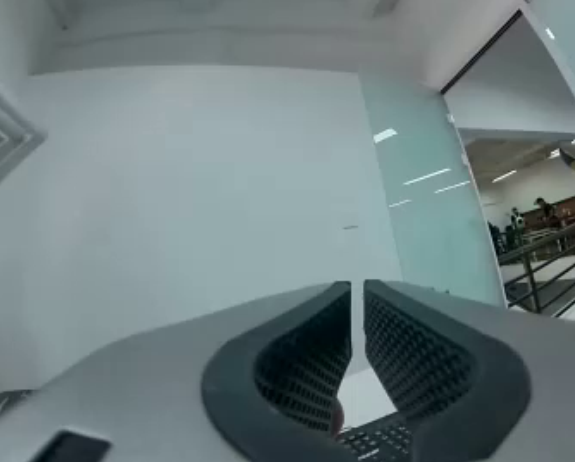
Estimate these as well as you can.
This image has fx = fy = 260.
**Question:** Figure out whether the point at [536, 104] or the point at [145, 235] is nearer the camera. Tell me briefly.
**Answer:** The point at [145, 235] is closer to the camera.

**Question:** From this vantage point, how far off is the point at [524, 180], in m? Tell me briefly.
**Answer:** Estimated at 4.79m.

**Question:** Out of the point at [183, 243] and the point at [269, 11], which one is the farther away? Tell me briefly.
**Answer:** It's the point at [269, 11].

